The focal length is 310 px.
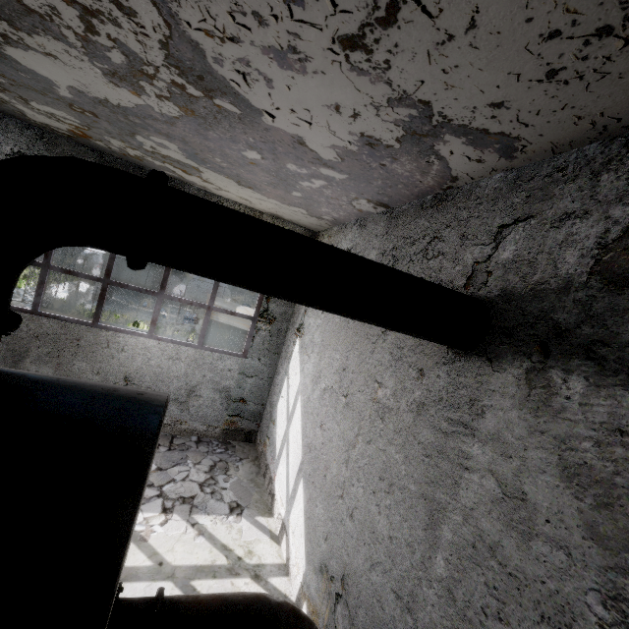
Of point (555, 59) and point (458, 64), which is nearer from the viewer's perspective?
point (555, 59)

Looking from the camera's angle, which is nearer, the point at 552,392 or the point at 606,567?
the point at 606,567

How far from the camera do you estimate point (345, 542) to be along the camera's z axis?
443 centimetres

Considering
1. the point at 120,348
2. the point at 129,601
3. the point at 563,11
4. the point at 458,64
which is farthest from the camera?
the point at 120,348

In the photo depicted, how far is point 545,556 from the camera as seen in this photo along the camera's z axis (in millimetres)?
2254

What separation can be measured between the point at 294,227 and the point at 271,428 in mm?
5827

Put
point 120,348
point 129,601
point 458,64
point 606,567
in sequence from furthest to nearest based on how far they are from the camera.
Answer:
point 120,348 → point 129,601 → point 458,64 → point 606,567

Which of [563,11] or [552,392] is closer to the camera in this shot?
[563,11]

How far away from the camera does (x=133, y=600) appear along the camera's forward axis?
3.46 meters

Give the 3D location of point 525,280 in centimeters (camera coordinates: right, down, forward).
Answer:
(197, -32, 294)

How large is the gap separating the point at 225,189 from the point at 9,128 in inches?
190

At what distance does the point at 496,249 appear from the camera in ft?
10.9

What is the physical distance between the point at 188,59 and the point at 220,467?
834 cm

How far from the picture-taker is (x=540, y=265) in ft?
9.32

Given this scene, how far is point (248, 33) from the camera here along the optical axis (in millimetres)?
2605

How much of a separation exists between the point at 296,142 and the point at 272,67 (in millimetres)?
1353

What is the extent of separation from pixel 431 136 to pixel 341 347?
151 inches

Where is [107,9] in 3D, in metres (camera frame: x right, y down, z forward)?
(-1.84, -2.72, 2.80)

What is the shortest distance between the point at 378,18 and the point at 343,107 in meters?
1.09

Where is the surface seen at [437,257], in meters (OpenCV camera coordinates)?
(1.63, -0.75, 4.16)

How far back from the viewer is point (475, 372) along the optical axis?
125 inches

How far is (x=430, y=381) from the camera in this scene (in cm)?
371

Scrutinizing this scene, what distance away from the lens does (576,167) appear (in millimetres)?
2766
